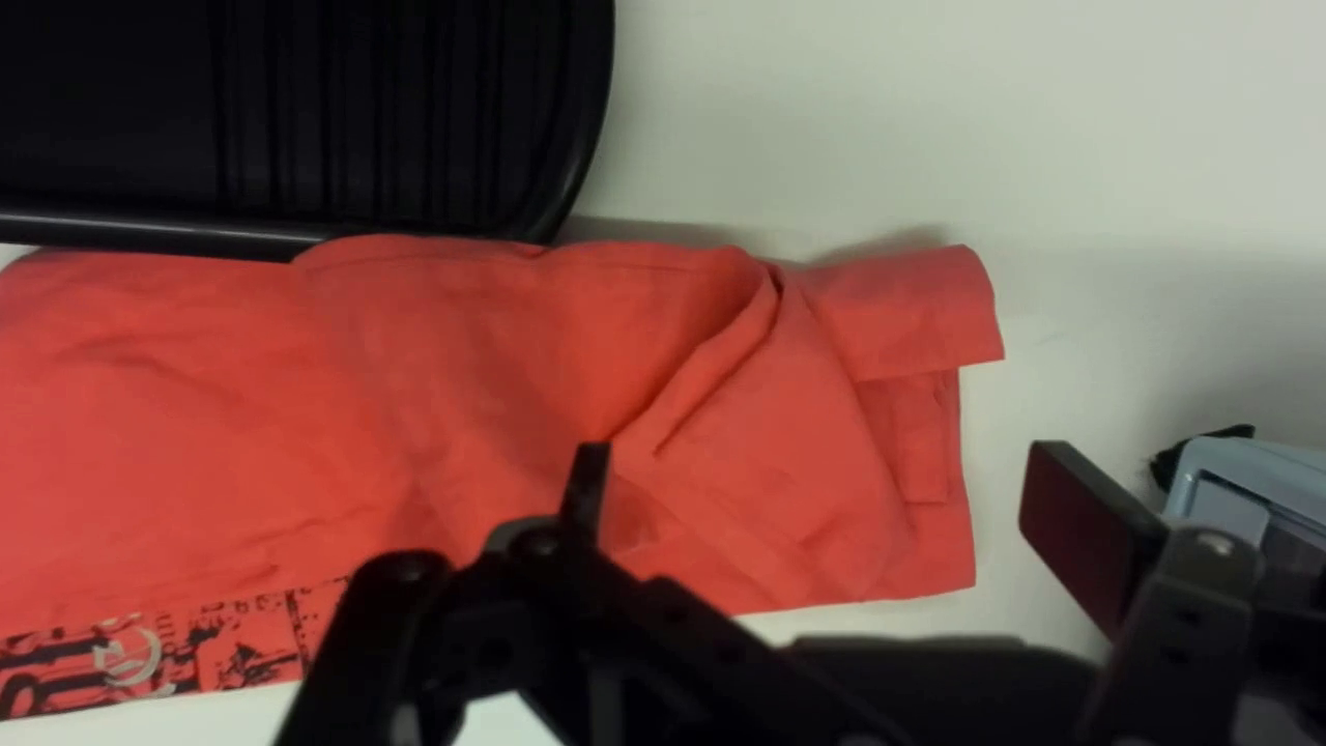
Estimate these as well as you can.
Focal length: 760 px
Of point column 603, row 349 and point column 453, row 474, point column 453, row 474 is higher.
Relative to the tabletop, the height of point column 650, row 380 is 2.0 cm.
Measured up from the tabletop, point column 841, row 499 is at 2.3 cm.
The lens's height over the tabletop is 28.6 cm.
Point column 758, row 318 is 3.4 cm above the tabletop.
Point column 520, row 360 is 3.6 cm above the tabletop.
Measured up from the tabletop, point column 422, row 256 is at 4.4 cm.
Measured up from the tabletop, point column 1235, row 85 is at 0.0 cm.
